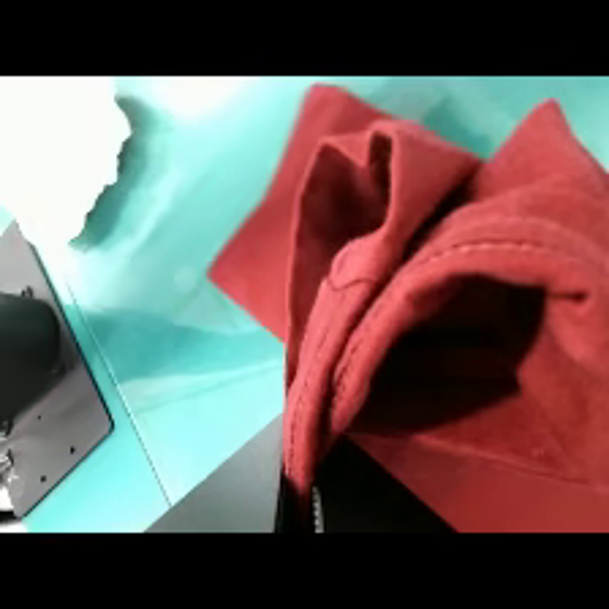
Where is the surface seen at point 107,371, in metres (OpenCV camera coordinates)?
(-0.150, 0.031, 0.597)

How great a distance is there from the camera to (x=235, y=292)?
48.4cm

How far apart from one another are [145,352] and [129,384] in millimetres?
36

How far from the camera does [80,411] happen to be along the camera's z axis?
0.611 metres

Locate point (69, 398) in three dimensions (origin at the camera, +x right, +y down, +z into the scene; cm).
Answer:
(-19.5, 6.0, 62.2)

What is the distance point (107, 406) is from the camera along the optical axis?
59.4 cm

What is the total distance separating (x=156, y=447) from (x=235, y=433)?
0.091 m

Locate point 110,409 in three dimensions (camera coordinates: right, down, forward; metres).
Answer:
(-0.146, 0.067, 0.591)

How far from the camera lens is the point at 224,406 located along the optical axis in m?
0.511

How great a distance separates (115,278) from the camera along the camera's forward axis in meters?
0.601

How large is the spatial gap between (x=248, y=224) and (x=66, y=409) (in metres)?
0.281

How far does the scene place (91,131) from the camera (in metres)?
0.628

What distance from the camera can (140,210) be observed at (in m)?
0.588

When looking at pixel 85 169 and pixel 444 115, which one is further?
pixel 85 169

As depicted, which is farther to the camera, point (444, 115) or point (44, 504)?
point (44, 504)

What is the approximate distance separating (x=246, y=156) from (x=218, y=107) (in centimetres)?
5.9

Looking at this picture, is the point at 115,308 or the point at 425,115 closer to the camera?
the point at 425,115

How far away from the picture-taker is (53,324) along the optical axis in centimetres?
64.0

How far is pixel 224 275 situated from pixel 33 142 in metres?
0.332

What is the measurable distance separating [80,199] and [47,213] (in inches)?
1.98

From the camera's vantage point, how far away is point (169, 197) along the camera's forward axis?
56.6 cm
